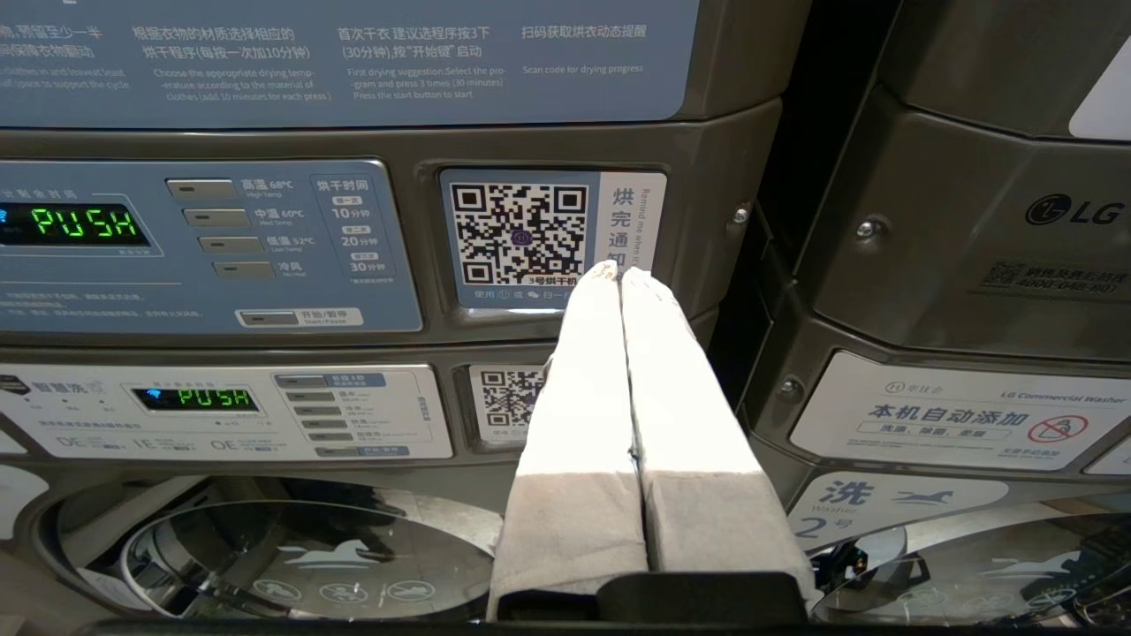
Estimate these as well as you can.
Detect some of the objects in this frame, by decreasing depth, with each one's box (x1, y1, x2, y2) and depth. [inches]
1. gray washing machine: [0, 0, 808, 634]; 11.2 in
2. gray washing machine: [717, 0, 1131, 563]; 11.2 in

